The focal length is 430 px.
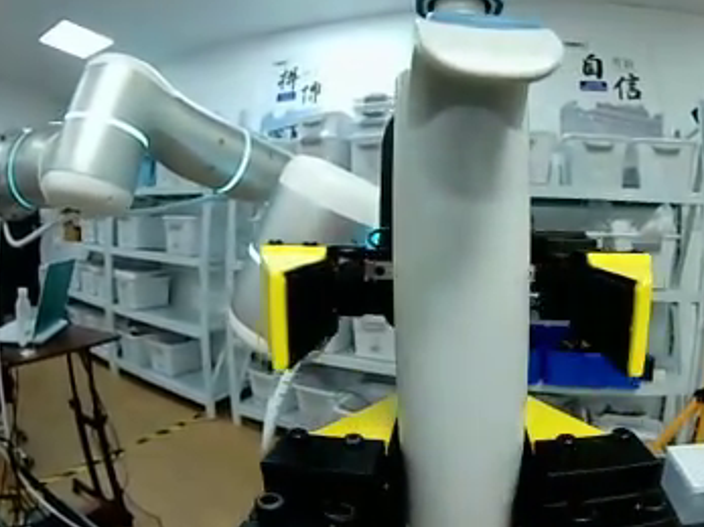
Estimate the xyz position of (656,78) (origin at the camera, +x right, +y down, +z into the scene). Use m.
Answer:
(1.646, -1.061, 1.781)

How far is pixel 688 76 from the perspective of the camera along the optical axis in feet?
5.538

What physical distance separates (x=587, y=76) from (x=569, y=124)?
329 mm

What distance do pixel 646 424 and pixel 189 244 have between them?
266.2cm

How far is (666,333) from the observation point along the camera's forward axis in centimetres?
177.0

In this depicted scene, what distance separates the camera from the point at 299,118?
273.8 cm

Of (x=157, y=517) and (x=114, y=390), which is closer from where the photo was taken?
(x=157, y=517)

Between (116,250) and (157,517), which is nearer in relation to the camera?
(157,517)

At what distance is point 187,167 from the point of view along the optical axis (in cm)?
55.3

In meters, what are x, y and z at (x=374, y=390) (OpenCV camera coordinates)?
(0.096, 0.658, 2.171)

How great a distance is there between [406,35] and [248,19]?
3.958 feet

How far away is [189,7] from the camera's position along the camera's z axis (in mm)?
2489

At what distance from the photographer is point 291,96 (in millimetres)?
2788

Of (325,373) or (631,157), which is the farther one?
(325,373)

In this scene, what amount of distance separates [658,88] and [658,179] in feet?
2.793

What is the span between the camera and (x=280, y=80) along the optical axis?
111.56 inches

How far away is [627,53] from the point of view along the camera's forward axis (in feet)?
6.057
